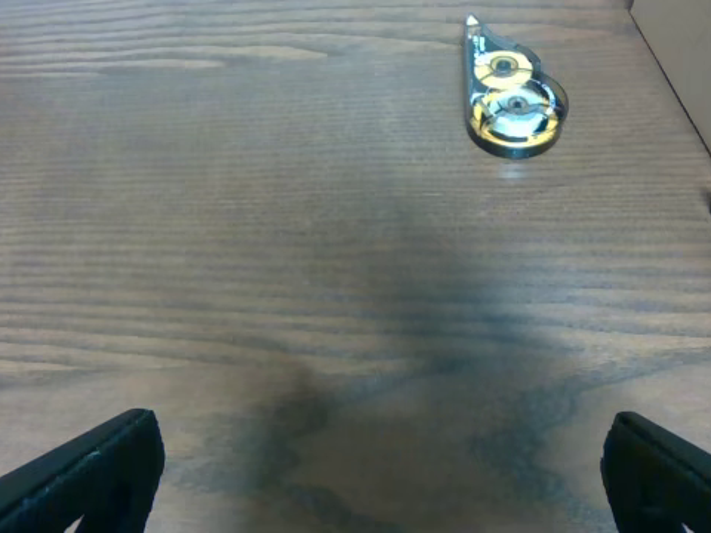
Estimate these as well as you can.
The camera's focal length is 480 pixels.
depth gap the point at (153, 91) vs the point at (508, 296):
8.7cm
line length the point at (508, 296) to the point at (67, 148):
23.9cm
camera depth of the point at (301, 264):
21.0cm
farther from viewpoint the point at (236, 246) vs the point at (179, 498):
the point at (236, 246)
